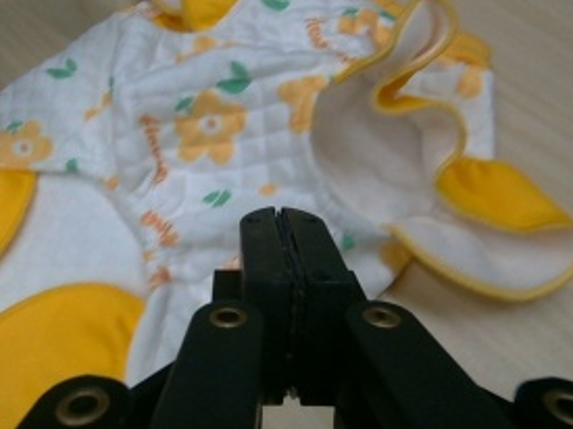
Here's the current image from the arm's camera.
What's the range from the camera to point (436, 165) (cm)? It's roughly 17.3 cm from the lens.
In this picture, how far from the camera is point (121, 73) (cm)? 19.5 cm or so.
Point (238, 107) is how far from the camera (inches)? Approximately 7.0 in.
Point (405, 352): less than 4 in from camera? Yes
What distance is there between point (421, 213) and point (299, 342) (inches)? The distance is about 4.4 in.
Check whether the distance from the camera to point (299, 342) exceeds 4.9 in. No
